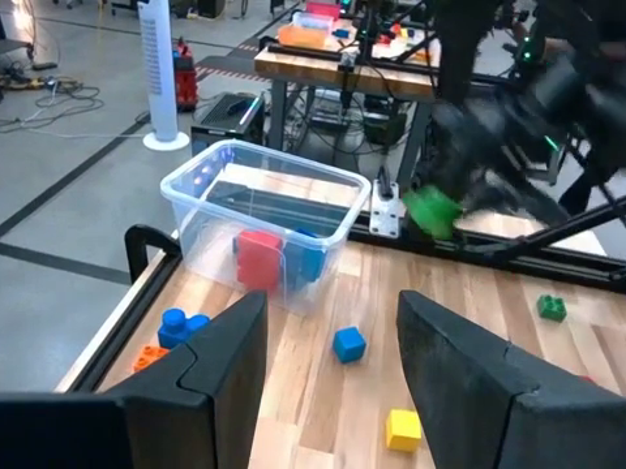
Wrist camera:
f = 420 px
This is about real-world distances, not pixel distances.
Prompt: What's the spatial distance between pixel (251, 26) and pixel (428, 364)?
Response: 599.5 centimetres

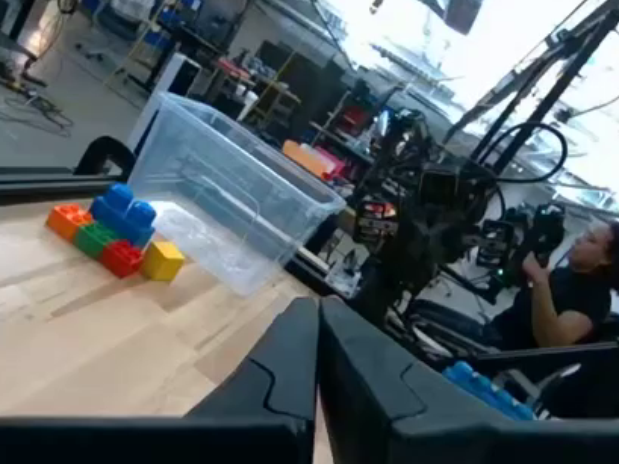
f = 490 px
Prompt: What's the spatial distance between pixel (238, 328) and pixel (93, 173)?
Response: 33.2 centimetres

